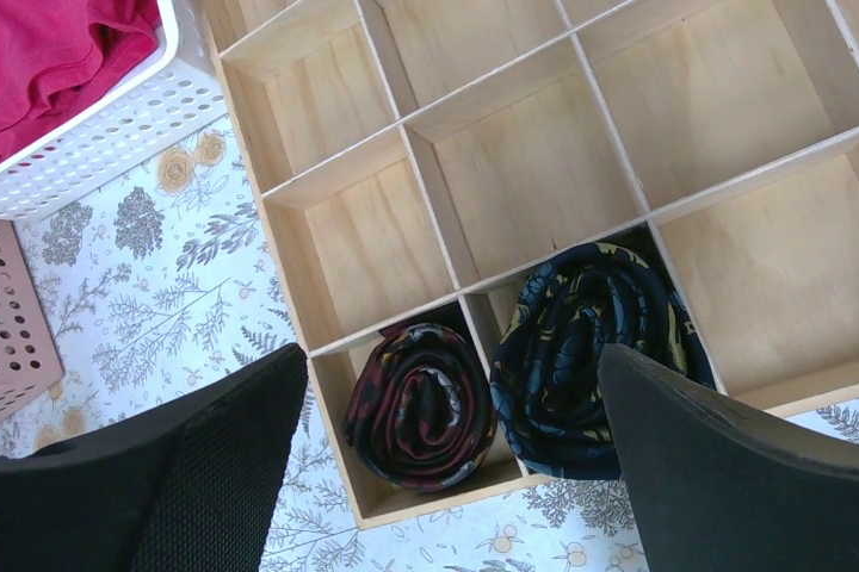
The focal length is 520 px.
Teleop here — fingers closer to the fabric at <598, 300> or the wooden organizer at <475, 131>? the fabric
